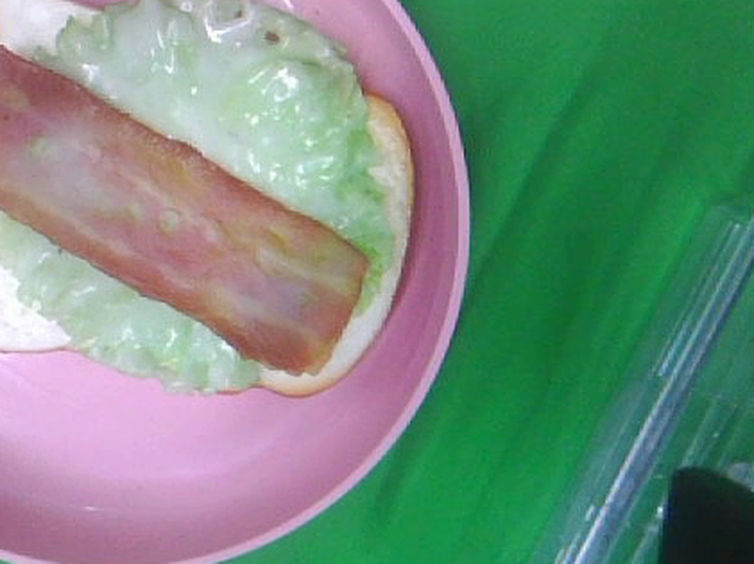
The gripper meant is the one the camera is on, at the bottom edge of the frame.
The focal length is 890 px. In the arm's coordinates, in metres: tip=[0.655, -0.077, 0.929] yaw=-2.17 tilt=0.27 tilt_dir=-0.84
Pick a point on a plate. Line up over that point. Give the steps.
Plate: at (92, 473)
Going straight down, the gripper lands at: (261, 373)
Error right in the picture ≈ -0.053 m
Error up in the picture ≈ -0.036 m
Picture right, in the arm's axes = (cos(yaw), sin(yaw)) = (cos(-2.17), sin(-2.17)) = (-0.564, -0.826)
Picture up, in the arm's axes = (-sin(yaw), cos(yaw)) = (0.826, -0.564)
Move = error right × picture right + error up × picture up = -0.053 × (-0.564, -0.826) + (-0.036) × (0.826, -0.564) = (0.000, 0.064) m
Goal = tip + move = (0.655, -0.077) + (0.000, 0.064) = (0.655, -0.013) m
Distance to move = √(0.000² + 0.064²) = 0.064 m
Lined up before moving (within 0.02 m)? 0.064 ≥ 0.02, so no
